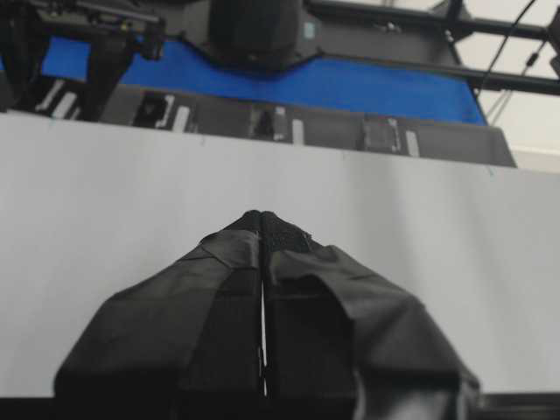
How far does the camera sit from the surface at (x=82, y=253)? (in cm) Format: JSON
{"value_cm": 29.6}
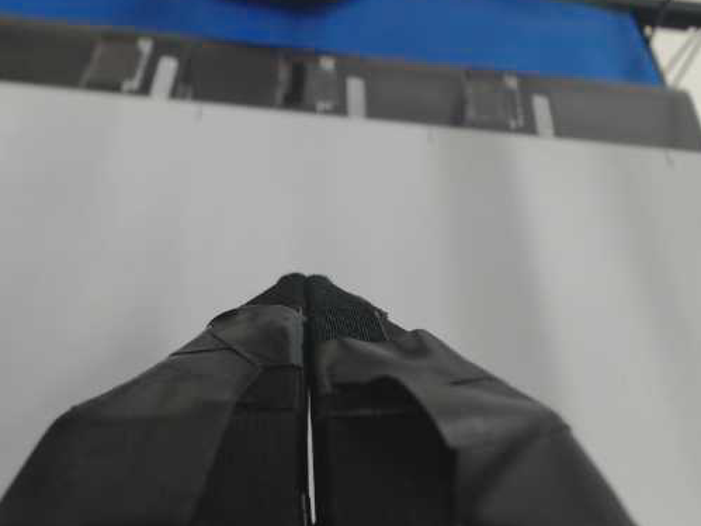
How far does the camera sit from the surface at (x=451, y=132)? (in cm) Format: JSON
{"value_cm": 38.1}
